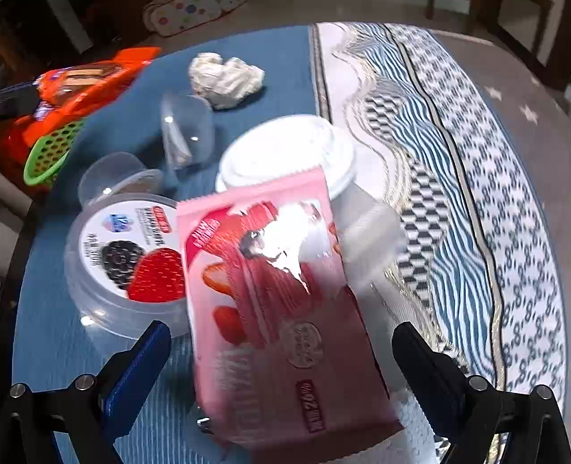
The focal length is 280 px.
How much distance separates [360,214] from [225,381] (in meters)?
0.098

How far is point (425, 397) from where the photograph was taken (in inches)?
2.68

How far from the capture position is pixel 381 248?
0.141 meters

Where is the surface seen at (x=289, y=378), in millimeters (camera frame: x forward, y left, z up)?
(91, -2, -54)

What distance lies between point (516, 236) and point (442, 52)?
0.793 ft

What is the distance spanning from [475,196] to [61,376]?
0.343 metres

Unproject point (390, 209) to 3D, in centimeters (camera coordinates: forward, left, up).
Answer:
(13.0, -5.2, 1.1)

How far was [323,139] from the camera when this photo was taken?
15.1 centimetres

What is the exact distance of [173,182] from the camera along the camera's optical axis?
0.206m

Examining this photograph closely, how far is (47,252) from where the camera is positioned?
205mm

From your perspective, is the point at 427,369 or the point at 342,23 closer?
the point at 427,369

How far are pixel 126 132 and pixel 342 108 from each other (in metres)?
0.231

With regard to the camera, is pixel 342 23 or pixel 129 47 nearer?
pixel 342 23

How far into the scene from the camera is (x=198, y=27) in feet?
7.046

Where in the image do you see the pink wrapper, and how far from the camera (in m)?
(279, 310), 0.104 m

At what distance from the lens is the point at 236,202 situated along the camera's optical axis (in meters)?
0.125

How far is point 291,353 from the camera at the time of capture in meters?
0.096

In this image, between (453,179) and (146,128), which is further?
(146,128)
